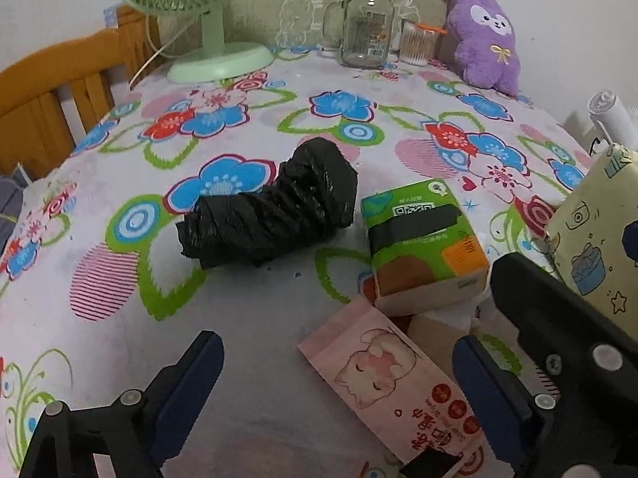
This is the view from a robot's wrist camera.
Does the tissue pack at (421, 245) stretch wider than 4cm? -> yes
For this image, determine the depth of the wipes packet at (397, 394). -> approx. 11.9cm
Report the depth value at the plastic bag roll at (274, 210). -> approx. 16.2cm
